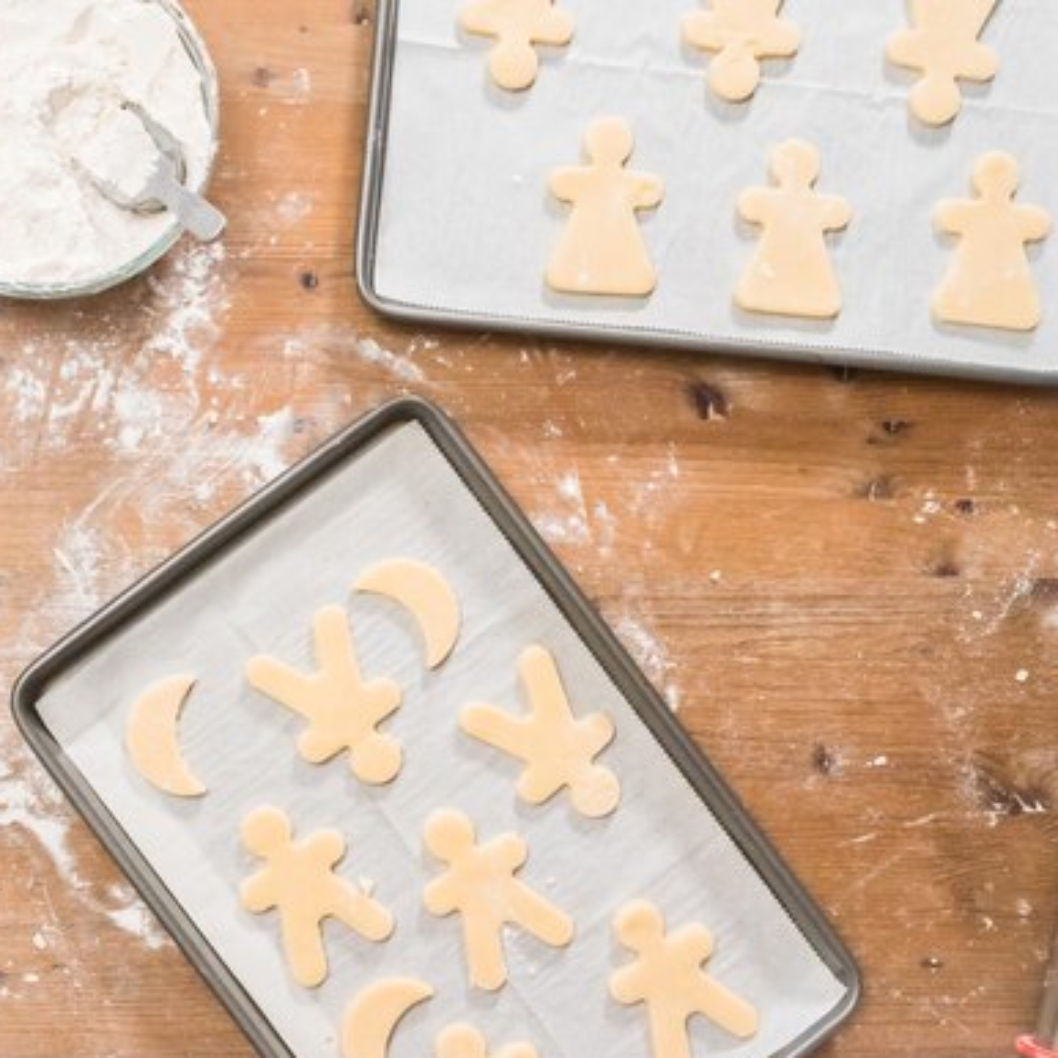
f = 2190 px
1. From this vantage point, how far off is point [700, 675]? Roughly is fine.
Somewhere near 103 cm.
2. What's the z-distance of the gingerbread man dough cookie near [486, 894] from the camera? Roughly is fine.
The depth is 101 cm.
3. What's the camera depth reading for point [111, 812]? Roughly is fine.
Depth: 101 cm.
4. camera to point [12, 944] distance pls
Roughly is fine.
It's 103 cm away.
